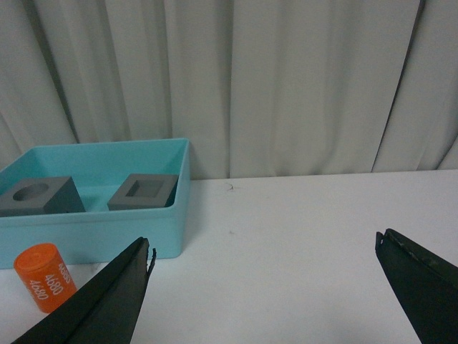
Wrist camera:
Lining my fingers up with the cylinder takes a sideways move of 22 centimeters to the left.
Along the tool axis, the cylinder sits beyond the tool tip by 15 centimeters.
